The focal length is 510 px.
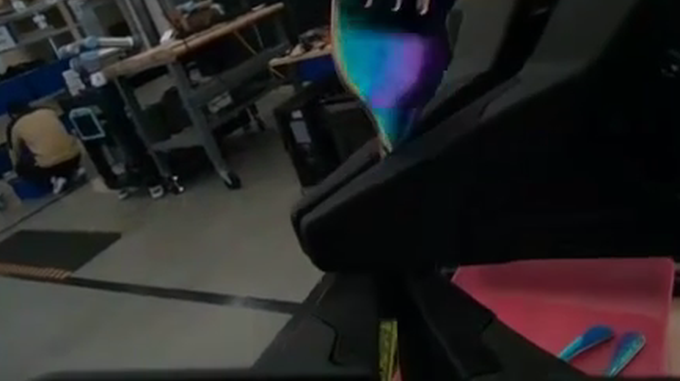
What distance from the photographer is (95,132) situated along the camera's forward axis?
375.0 cm

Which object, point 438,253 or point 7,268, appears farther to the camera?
point 7,268

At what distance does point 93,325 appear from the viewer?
2463 millimetres

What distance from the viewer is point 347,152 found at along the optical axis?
286.7 centimetres

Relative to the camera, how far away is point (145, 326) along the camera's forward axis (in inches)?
91.45

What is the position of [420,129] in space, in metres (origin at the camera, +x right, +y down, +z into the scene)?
(0.016, -0.012, 0.102)

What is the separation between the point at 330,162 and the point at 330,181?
2.851 m

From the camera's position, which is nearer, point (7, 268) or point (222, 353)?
point (222, 353)

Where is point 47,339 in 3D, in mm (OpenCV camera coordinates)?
(-1419, 726, 2477)

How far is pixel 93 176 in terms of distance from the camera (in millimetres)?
4785

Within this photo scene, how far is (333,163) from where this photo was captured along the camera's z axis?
2948mm

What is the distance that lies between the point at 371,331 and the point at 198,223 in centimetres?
323.5

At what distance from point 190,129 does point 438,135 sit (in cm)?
372.6

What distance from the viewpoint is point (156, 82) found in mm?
3681

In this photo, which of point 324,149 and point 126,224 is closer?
point 324,149

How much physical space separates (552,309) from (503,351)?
0.491 m

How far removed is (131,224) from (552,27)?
12.205ft

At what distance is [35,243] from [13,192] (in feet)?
4.954

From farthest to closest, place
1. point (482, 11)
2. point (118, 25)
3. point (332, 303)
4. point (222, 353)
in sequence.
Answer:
point (118, 25) → point (222, 353) → point (482, 11) → point (332, 303)

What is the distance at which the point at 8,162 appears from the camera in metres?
4.800

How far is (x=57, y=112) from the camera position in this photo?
408.3 cm

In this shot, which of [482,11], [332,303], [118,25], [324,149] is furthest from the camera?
[118,25]

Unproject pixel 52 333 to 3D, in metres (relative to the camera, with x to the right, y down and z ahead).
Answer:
(-1.422, 0.709, 2.523)
